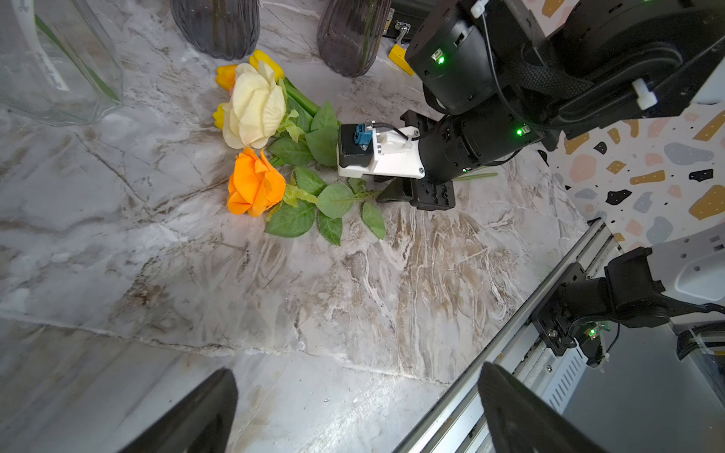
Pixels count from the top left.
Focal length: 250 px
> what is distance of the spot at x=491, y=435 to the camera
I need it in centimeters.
8.7 centimeters.
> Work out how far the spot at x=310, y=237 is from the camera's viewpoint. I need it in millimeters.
305 millimeters.
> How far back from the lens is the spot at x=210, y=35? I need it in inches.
11.9 inches.
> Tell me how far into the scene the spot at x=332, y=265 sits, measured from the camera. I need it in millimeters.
304 millimeters.
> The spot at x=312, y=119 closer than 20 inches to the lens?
Yes.
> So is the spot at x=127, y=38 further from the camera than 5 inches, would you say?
Yes.
